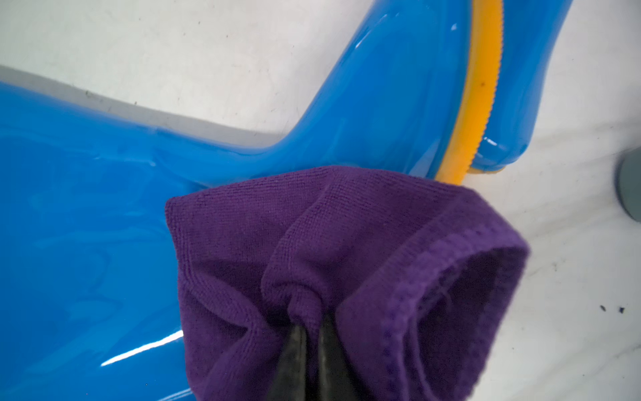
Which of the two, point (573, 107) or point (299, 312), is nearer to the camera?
point (299, 312)

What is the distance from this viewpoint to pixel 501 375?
0.171 m

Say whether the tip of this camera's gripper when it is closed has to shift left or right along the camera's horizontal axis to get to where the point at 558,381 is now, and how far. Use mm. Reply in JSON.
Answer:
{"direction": "right", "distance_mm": 196}

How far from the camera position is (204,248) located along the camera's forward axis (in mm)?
105

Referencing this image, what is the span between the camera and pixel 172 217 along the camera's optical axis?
0.105 m

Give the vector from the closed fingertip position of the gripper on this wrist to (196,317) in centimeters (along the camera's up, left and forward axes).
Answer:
(0.3, 5.1, 0.2)

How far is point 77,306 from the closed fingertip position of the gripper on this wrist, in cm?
12.1

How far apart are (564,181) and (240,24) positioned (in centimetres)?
29.7

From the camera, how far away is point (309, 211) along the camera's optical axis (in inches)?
3.94

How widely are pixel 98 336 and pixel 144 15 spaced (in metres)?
0.180

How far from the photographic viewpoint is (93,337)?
11.5cm

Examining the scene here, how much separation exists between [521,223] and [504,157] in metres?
0.081

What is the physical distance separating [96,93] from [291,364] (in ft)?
0.579

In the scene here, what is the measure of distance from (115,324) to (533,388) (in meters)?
0.292

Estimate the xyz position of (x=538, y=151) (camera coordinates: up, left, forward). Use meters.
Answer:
(0.040, -0.199, 0.198)

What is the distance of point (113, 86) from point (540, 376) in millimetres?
362

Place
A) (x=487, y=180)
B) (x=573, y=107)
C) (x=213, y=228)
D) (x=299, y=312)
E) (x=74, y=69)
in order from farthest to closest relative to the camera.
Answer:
(x=573, y=107), (x=487, y=180), (x=74, y=69), (x=213, y=228), (x=299, y=312)

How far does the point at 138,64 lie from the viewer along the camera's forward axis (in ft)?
0.465

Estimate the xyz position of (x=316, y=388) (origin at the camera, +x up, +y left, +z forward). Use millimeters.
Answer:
(-51, -1, 65)

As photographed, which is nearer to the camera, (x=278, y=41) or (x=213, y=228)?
(x=213, y=228)

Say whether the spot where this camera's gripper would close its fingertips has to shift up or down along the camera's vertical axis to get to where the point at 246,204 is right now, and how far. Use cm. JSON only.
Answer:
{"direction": "up", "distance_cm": 4.9}

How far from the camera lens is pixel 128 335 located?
117 millimetres

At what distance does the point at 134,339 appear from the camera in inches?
4.64

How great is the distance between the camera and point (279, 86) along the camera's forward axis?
156 millimetres

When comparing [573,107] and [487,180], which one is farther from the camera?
[573,107]

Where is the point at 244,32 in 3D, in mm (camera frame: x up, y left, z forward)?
(109, 48, 157)

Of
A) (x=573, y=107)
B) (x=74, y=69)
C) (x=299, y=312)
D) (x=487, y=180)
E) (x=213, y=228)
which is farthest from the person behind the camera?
(x=573, y=107)
